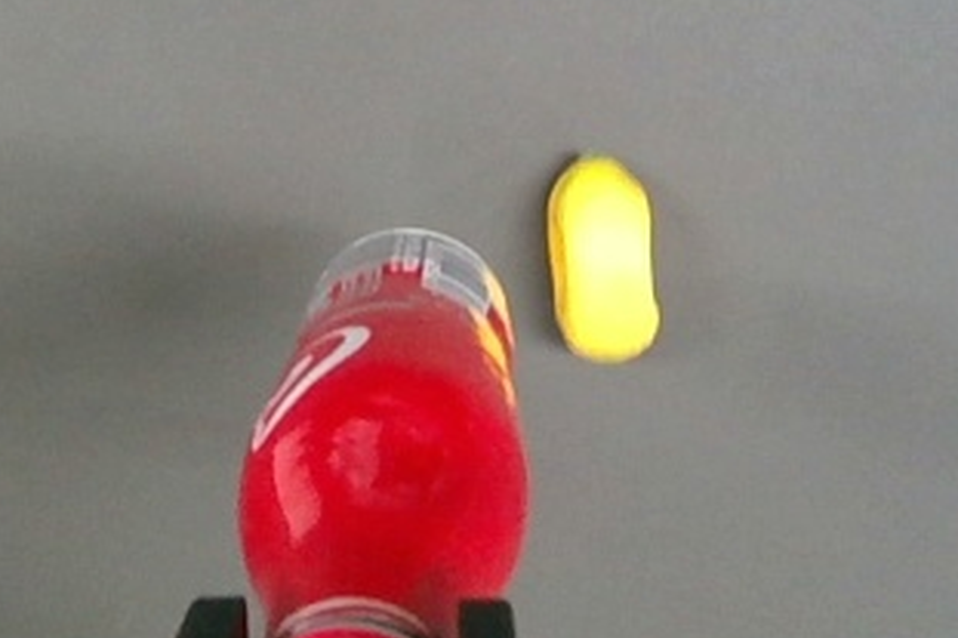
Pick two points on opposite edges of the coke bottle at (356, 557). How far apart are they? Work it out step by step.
True size: about 4.4 cm
Edges: (244, 557), (519, 557)
Size in the image = 519 - 244 = 275 px
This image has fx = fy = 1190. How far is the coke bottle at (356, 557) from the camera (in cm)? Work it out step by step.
Distance from the camera = focal length * true size / size in the image = 1190 * 4.4 / 275 = 19.0 cm
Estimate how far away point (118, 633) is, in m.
0.578
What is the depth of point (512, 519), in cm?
19.6
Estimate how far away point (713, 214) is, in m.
0.515
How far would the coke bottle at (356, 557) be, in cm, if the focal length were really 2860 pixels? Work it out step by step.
Distance from the camera = focal length * true size / size in the image = 2860 * 4.4 / 275 = 45.8 cm
